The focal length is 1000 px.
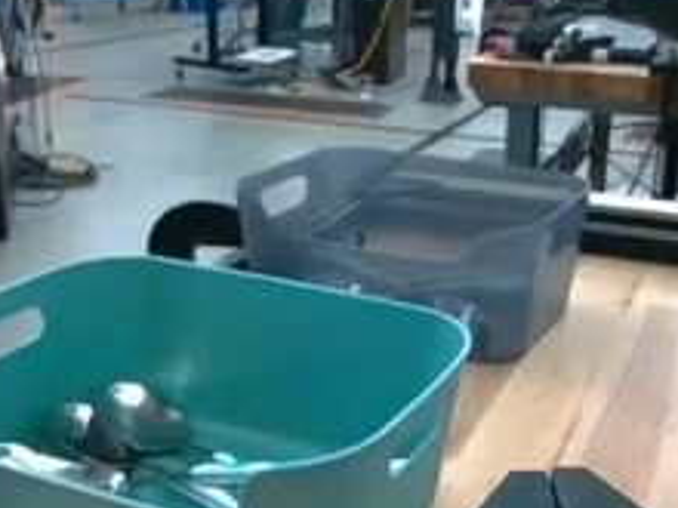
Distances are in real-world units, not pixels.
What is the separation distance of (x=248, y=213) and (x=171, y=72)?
528.5 centimetres

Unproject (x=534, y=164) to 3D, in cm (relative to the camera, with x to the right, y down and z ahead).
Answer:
(36.9, -16.5, 185.6)

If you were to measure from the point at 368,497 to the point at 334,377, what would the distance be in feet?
0.373

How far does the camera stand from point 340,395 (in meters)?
0.447

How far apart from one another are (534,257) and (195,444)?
0.692ft

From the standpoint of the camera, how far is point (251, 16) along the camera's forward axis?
19.220 feet

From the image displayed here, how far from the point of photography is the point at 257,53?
5.653m

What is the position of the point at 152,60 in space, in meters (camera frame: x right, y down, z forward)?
(-0.996, -1.053, 5.790)

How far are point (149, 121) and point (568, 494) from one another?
5.048 meters

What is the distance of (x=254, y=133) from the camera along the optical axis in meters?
4.789

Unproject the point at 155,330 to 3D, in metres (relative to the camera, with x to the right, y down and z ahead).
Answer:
(-0.085, 0.038, 0.491)

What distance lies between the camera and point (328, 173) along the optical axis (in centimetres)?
71.9

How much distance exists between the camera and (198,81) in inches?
222.36

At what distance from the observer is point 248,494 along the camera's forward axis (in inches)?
12.30

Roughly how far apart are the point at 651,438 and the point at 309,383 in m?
0.171

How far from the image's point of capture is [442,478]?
1.462 ft

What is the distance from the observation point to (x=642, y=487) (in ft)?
1.418

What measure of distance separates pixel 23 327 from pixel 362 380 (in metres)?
0.154
